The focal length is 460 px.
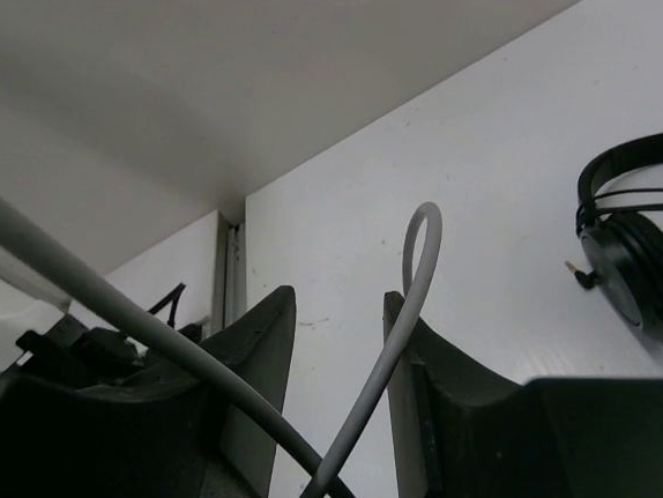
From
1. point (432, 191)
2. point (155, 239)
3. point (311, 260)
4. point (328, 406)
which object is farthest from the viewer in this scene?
point (155, 239)

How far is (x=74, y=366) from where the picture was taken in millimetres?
328

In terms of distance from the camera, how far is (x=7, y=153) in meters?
0.54

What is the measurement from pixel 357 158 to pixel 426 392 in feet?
1.63

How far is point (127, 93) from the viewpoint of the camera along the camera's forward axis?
1.707ft

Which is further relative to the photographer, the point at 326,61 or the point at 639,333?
the point at 326,61

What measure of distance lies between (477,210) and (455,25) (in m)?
0.26

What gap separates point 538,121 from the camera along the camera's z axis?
0.43 m

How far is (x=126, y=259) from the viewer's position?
0.67 metres

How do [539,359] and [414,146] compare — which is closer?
[539,359]

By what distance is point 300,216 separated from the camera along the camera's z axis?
1.749ft

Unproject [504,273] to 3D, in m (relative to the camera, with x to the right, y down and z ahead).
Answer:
(0.133, 0.019, 0.344)

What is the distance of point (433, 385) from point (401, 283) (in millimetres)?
322

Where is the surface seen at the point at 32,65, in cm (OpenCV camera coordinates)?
(-31.4, -19.4, 48.7)

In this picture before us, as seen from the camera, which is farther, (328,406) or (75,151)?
(75,151)

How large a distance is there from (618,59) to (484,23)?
164 mm

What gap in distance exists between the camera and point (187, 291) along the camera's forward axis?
54.5 centimetres

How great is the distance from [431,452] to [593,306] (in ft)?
0.93

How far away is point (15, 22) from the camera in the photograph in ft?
1.51

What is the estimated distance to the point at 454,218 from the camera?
40.6cm

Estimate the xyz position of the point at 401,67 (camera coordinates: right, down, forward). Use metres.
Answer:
(0.085, -0.222, 0.546)

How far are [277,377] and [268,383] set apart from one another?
0.042 ft

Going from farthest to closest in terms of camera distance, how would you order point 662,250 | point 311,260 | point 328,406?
point 311,260, point 328,406, point 662,250
